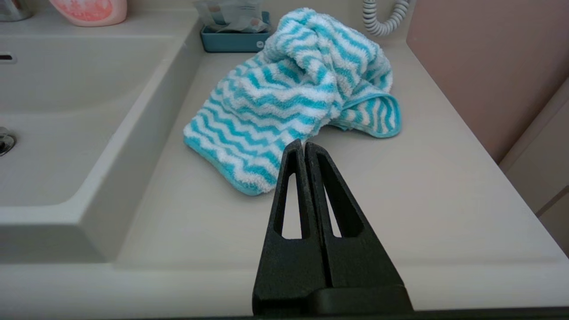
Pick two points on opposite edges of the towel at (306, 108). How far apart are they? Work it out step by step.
True span ≈ 20.7 cm
Opposite edges: (232, 185), (372, 41)
Span in the image = √((372 − 232)² + (185 − 41)²) = 201 px
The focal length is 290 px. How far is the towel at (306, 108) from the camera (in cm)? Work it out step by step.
Depth = focal length × true span ÷ span in the image = 290 × 20.7 ÷ 201 = 29.9 cm
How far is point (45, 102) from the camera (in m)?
0.447
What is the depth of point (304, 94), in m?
0.263
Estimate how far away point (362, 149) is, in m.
0.326
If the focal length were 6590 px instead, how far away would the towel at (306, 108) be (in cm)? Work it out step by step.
Depth = focal length × true span ÷ span in the image = 6590 × 20.7 ÷ 201 = 678.7 cm
